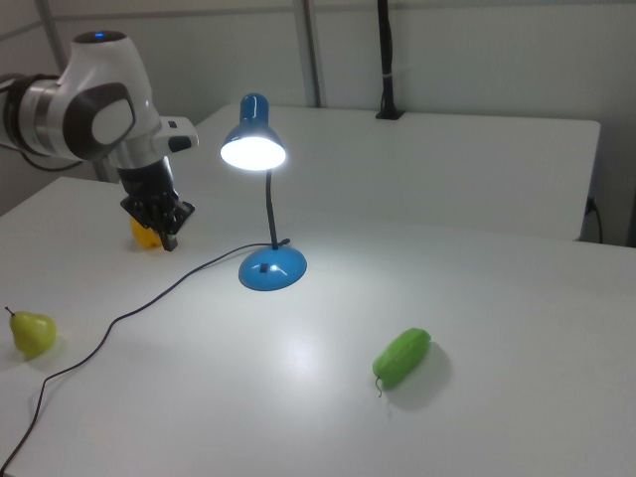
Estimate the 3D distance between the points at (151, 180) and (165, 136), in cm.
7.1
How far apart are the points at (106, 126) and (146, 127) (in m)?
0.091
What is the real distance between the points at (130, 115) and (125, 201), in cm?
21.5
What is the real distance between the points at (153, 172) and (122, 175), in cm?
4.6
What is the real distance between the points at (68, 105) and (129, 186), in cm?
19.1
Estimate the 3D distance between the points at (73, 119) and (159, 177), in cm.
18.8
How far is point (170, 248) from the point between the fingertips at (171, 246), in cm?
1.2
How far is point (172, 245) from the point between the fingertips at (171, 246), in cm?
1.7
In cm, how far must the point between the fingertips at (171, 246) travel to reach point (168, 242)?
2.1
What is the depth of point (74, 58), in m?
0.756
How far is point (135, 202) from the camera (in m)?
0.953
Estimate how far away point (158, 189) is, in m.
0.898
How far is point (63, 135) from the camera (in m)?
0.723
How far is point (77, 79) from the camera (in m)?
0.739
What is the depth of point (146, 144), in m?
0.846
